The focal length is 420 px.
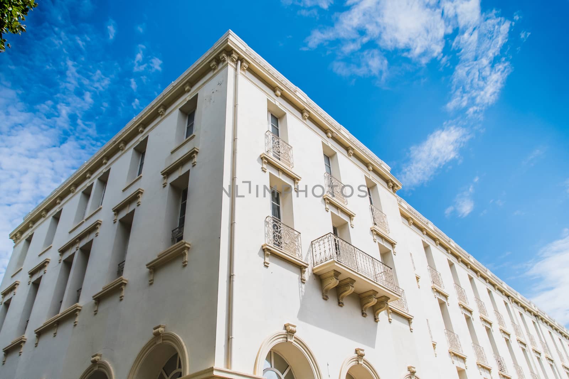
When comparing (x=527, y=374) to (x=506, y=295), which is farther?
(x=506, y=295)

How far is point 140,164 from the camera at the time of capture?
53.6 feet

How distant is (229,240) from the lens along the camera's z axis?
1032 centimetres

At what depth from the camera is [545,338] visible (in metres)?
34.2

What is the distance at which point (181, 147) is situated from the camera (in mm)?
13680

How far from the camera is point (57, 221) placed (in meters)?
20.1

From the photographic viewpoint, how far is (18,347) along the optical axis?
15672 mm

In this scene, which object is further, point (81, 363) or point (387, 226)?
point (387, 226)

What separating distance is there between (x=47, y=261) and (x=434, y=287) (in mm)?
17933

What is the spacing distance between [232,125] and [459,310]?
17.0 metres

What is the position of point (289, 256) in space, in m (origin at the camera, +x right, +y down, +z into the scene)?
(0.14, 1.83, 11.47)

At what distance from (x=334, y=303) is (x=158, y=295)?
16.5ft

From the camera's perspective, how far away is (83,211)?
1800 centimetres

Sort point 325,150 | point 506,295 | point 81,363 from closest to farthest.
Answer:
point 81,363 → point 325,150 → point 506,295

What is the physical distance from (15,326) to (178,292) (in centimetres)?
1112

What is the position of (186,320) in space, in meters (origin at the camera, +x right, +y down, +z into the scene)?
(-2.24, 3.00, 9.63)

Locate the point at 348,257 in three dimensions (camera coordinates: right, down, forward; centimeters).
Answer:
(203, 214, 1328)

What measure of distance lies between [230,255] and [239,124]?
14.4 feet

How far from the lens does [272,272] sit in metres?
11.0

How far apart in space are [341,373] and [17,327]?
1343 cm

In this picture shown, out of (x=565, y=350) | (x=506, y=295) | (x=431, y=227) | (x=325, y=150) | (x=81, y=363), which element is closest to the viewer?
(x=81, y=363)

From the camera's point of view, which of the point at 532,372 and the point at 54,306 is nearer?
the point at 54,306

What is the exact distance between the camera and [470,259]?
27.6m
